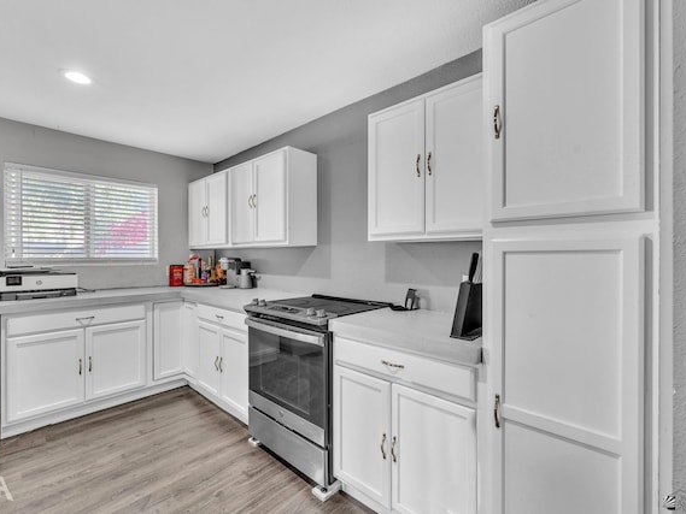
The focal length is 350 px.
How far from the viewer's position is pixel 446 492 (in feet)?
4.92

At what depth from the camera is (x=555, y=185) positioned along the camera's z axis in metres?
1.20

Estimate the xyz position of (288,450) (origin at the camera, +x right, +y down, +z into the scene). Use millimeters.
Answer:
(-330, 1170, 2117)

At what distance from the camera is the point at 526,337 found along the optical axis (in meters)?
1.25

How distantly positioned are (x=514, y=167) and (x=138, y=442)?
2.83m

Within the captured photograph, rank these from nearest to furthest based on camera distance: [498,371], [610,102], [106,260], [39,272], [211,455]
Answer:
[610,102] → [498,371] → [211,455] → [39,272] → [106,260]

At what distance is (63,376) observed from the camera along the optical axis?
2661 millimetres

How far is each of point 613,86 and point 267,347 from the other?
2.09 m

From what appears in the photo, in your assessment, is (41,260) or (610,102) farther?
(41,260)

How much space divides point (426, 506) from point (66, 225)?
365 centimetres

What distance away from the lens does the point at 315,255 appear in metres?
2.95

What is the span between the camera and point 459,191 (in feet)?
5.95

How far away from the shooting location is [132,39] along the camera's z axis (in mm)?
1825

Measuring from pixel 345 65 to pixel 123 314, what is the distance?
2.65 meters

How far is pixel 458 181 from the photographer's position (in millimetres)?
1815

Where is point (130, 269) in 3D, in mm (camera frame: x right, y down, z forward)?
(-2202, 125, 3594)

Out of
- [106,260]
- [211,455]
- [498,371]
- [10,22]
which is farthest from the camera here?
[106,260]

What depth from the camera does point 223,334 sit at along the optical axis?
276 centimetres

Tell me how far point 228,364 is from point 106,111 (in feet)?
7.19

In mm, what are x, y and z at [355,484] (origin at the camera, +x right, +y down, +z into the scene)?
(60, 1181, 1830)

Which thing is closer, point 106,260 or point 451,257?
point 451,257

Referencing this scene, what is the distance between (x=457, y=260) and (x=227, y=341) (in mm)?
1814
